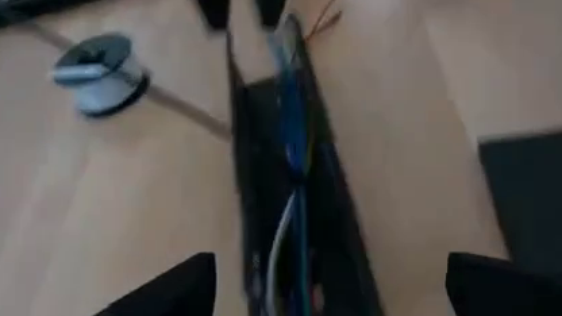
(1) How wide is the small white spool from the gripper's point of view? A rough figure will do.
Solution: 5 centimeters
(2) What's the distance to the small white spool from the camera position?
A) 20 centimeters B) 33 centimeters C) 13 centimeters
Solution: B
